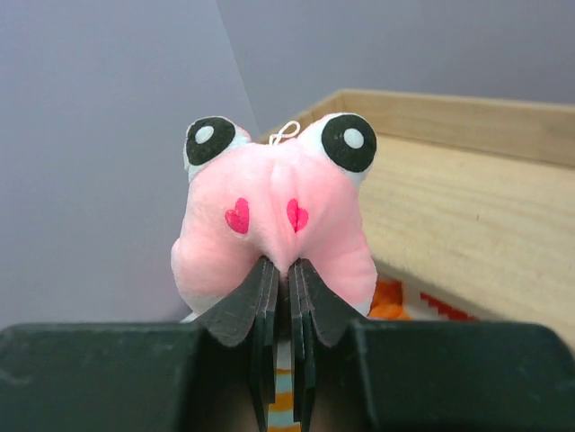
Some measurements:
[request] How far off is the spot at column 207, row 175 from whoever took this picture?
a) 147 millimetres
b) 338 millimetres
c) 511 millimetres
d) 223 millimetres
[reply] a)
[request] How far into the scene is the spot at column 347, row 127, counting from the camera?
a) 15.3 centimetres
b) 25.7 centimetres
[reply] a)
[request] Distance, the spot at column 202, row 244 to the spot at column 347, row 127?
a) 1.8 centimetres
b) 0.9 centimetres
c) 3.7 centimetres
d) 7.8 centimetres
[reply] d)
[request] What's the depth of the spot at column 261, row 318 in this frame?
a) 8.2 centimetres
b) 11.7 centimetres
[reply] a)
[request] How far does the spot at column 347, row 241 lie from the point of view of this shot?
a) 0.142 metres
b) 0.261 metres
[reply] a)
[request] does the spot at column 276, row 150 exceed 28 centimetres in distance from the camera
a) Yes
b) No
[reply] b)
